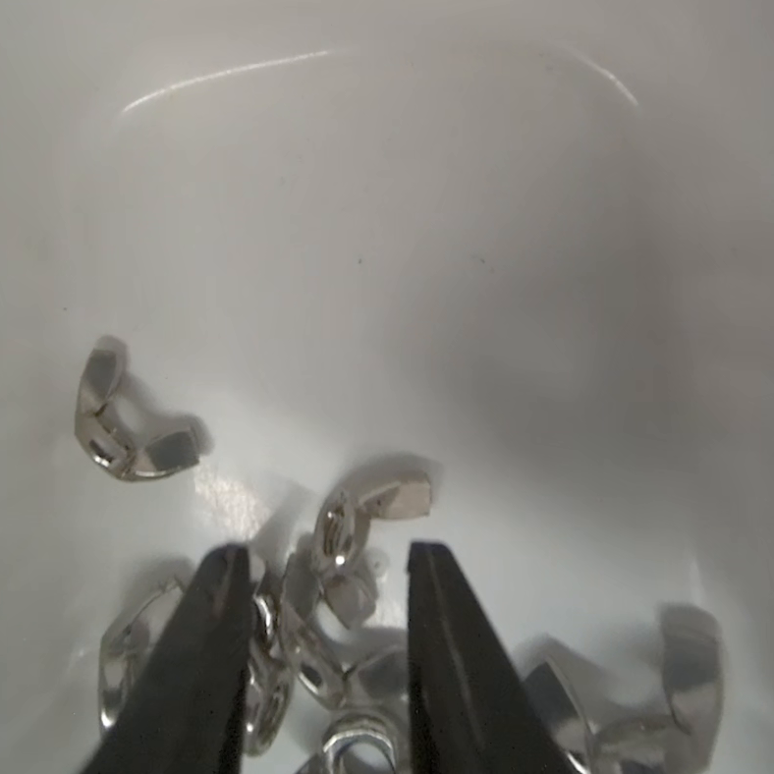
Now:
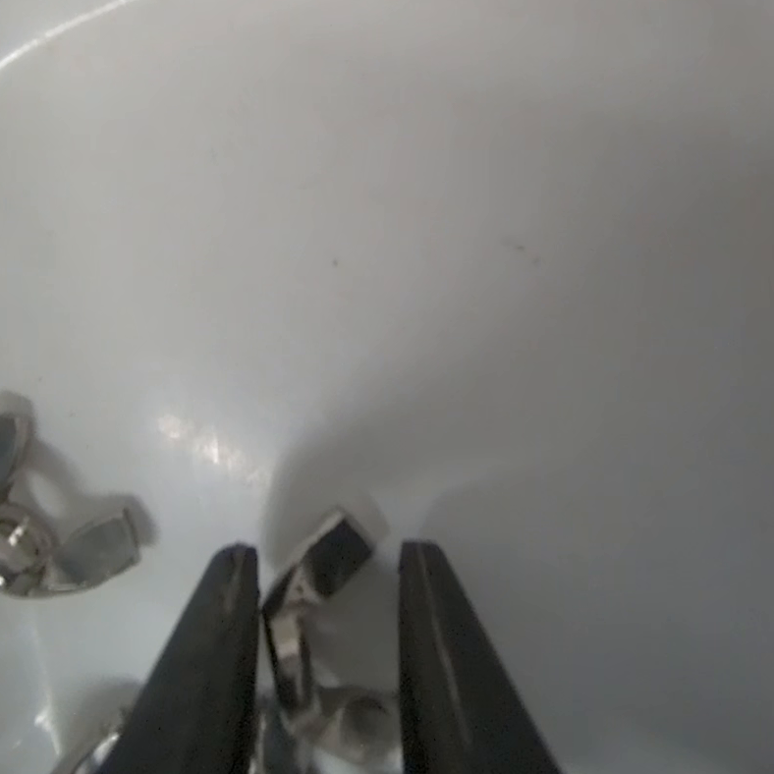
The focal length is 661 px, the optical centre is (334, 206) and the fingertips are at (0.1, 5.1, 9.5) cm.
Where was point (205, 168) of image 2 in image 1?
[270, 189]
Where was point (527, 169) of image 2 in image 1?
[487, 210]
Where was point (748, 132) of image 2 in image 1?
[628, 201]
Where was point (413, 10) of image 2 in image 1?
[414, 101]
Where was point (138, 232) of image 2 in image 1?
[218, 228]
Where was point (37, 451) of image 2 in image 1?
[127, 381]
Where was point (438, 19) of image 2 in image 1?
[431, 109]
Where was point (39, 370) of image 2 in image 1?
[134, 322]
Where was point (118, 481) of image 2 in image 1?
[186, 405]
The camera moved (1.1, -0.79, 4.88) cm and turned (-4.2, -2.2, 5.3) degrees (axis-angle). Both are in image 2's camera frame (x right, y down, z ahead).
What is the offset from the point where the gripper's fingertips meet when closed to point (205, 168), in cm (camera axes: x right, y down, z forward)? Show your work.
Same point in image 1: (270, 189)
Lens distortion: small
Without the rotation = (270, 189) rotated by (4.2, 2.2, -5.3) degrees = (292, 145)
Disparity in x = 292 - 205 = 87 px
Pixels from centre = 292 - 334 = -42 px
Depth = (focal length * move right - pixels from centre * move ahead) / disparity = (661 * 1.1 - (-42) * 4.88) / 87 = (727.1 - (-204.96)) / 87 = 932.06 / 87 = 10.7 cm
Right of the camera = (x - centre x) * depth / focal length = (205 - 334) * 10.7 / 661 = -2.1 cm
Down from the camera = (y - centre y) * depth / focal length = (168 - 206) * 10.7 / 661 = -0.6 cm
Offset = (right, down, depth) - fingertips = (-2.1, -0.6, 10.7) - (0.1, 5.1, 9.5) = (-2.2, -5.7, 1.2) cm
Is that point where the fingertips would close? no
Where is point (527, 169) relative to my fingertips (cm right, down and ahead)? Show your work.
Same point in image 1: (487, 210)
Lens distortion: small, but non-square pixels can throw off triangulation
Depth by eye ≈ 9.2 cm
Right of the camera = (x - centre x) * depth / focal length = (527 - 334) * 9.2 / 661 = 2.7 cm
Down from the camera = (y - centre y) * depth / focal length = (169 - 206) * 9.2 / 661 = -0.5 cm
Offset = (right, down, depth) - fingertips = (2.7, -0.5, 9.2) - (0.1, 5.1, 9.5) = (2.6, -5.6, -0.3) cm
Is that point where the fingertips would close? no
